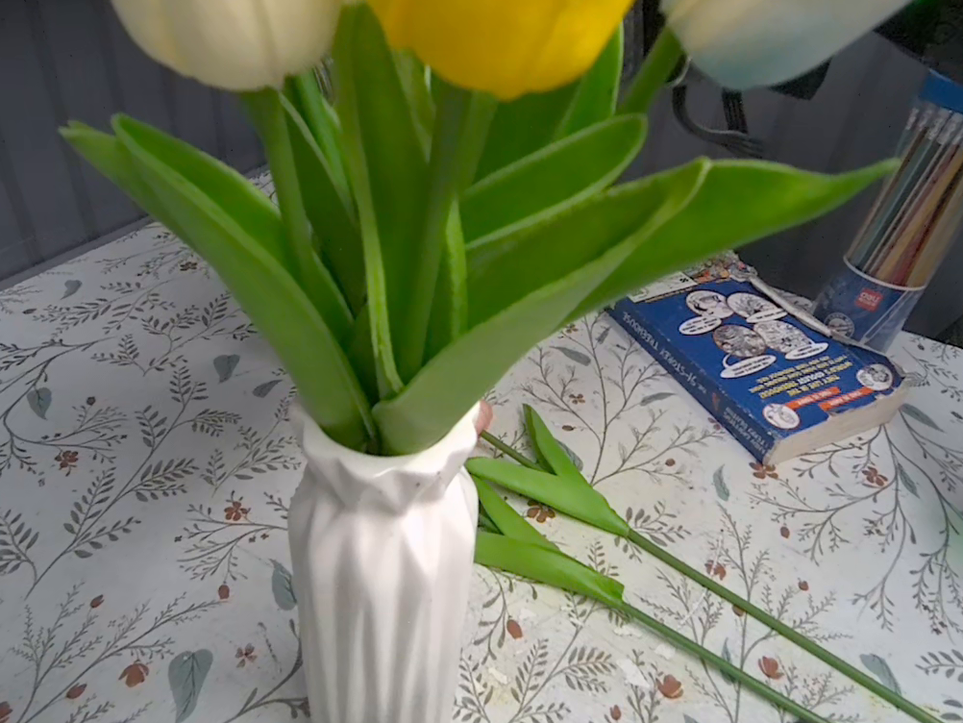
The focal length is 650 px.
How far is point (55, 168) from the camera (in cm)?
55.7
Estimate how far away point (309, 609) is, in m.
0.201
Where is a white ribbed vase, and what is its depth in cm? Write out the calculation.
Pixel: (382, 600)
Edges: (296, 598), (467, 602)
Apparent size = sqrt((467 - 296)^2 + (602 - 598)^2) = 171 px
Physical size: about 5.3 cm
Distance = focal length * physical size / apparent size = 650 * 5.3 / 171 = 20.1 cm
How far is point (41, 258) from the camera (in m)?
0.574
